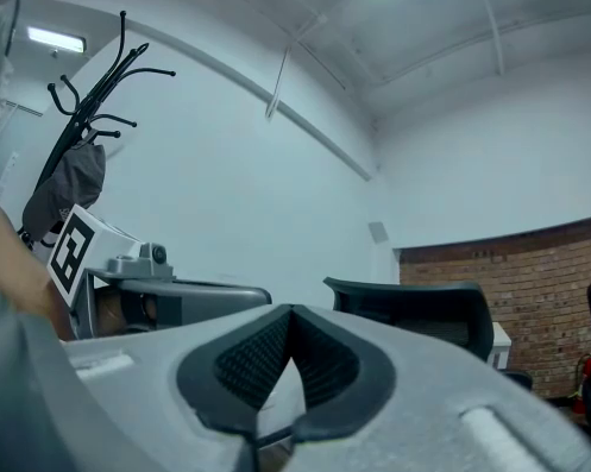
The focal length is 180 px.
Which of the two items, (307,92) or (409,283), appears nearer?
(307,92)

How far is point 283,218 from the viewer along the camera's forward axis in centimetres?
108.1

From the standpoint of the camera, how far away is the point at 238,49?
2.838 ft

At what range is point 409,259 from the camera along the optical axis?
5.689 ft

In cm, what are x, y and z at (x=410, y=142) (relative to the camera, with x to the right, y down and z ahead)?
(140.6, -109.8, 176.9)

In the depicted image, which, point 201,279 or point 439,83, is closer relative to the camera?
point 201,279

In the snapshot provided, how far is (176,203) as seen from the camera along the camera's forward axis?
27.34 inches

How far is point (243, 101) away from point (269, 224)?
81.6 cm

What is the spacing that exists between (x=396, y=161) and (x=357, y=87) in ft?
3.755

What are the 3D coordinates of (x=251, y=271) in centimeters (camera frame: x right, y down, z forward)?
(-22.4, 18.5, 90.8)

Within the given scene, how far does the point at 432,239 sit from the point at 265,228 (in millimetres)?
1560

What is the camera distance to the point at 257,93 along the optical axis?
1.018 m

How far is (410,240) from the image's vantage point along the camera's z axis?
1.645 meters

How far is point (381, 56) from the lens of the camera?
55.58 inches

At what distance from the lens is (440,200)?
147.6 centimetres

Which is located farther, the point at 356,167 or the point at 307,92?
the point at 356,167

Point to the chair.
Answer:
(425,309)

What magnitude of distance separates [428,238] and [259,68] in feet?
6.835
